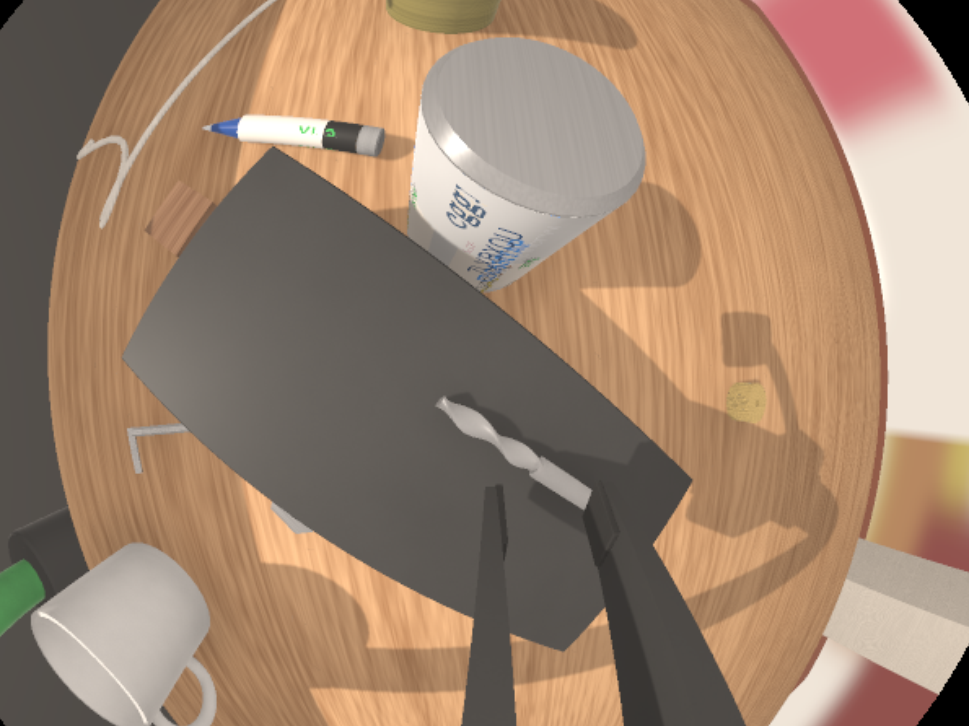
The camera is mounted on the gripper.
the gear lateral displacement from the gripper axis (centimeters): right: 18.7
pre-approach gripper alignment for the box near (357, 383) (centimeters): left: 5.6, up: 2.3
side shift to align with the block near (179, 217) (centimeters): left: 16.8
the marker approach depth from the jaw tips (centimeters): 13.8
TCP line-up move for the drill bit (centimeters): left: 0.6, up: 0.2
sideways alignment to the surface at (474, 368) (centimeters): left: 2.0
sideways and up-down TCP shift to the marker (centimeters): left: 11.3, up: 11.7
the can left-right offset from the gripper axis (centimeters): left: 1.0
